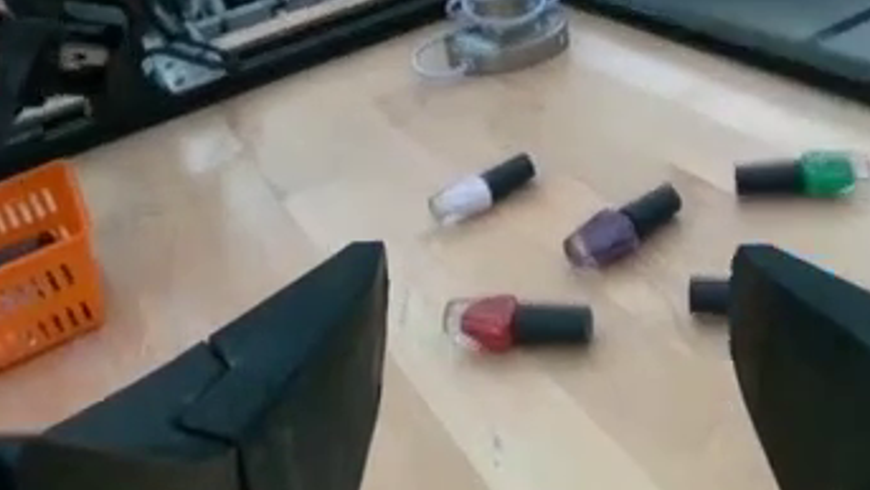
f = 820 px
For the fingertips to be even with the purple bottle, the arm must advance 9.6 in.
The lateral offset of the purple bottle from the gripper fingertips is 2.2 in to the right.
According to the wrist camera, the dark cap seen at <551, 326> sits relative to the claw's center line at 5.4 in down.
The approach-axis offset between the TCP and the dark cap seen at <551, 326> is 7.5 in.
